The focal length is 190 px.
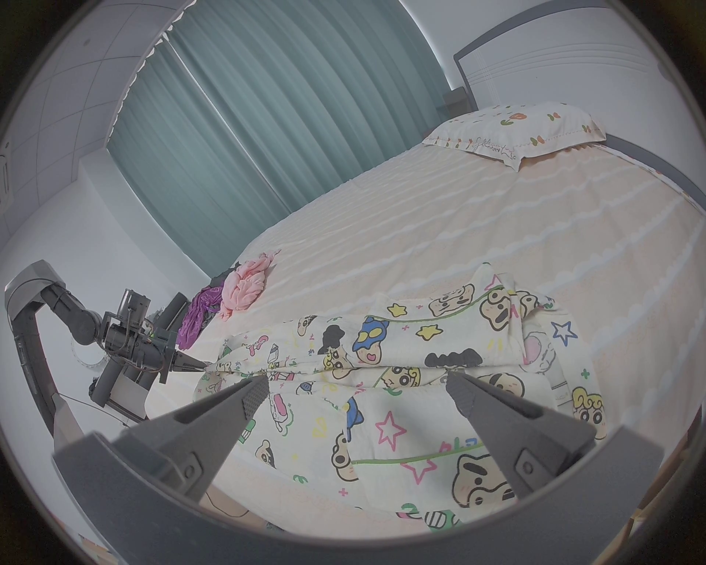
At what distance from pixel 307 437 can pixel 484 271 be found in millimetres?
244

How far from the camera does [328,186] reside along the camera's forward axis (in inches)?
60.59

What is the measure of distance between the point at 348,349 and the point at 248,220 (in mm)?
2039

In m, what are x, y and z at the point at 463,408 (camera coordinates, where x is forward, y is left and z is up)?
(0.073, -0.053, -0.059)

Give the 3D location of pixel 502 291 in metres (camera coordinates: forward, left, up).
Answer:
(0.136, -0.127, -0.007)

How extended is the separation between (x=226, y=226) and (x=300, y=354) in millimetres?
2149

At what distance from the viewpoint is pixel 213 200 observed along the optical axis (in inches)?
62.78

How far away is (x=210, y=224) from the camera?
1780mm

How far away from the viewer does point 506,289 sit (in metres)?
0.145

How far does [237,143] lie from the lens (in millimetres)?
1259

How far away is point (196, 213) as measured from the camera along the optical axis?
1.675 m

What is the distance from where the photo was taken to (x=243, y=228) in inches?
71.78

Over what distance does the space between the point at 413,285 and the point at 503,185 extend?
305 millimetres

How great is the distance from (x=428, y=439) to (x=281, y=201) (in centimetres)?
189.8

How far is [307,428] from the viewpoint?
0.551 feet

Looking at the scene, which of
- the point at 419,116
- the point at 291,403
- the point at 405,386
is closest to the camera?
the point at 405,386

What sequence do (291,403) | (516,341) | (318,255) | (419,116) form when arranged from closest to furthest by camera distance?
(516,341), (291,403), (318,255), (419,116)

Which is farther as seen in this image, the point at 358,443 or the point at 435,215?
the point at 435,215

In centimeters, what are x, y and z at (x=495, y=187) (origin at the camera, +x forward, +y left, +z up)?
(30.9, -29.5, 19.6)

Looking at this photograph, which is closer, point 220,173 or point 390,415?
point 390,415

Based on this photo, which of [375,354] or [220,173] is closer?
[375,354]

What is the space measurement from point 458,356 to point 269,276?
613mm

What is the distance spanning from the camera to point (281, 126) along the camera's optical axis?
1.199 meters
